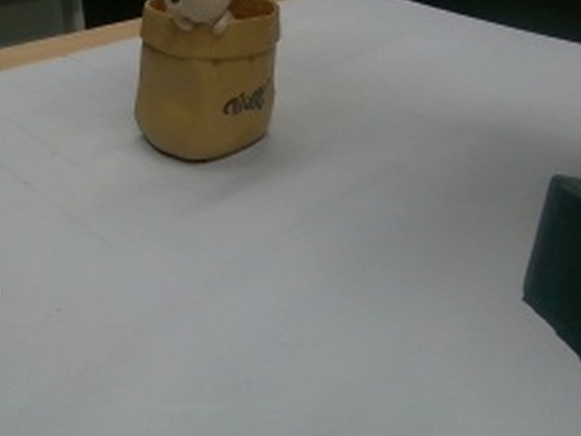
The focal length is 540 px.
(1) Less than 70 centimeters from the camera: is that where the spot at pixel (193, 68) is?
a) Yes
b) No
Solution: a) Yes
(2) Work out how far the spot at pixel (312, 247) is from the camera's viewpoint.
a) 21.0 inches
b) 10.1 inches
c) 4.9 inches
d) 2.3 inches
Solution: b) 10.1 inches
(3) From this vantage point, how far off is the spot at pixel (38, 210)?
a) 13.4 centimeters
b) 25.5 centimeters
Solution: b) 25.5 centimeters
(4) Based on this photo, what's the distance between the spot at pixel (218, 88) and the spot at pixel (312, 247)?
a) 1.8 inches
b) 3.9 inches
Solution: b) 3.9 inches
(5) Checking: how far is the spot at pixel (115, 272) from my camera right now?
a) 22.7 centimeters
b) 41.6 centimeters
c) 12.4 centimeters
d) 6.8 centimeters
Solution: a) 22.7 centimeters
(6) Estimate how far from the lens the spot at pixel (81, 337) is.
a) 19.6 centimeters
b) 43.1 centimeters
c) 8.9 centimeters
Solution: a) 19.6 centimeters
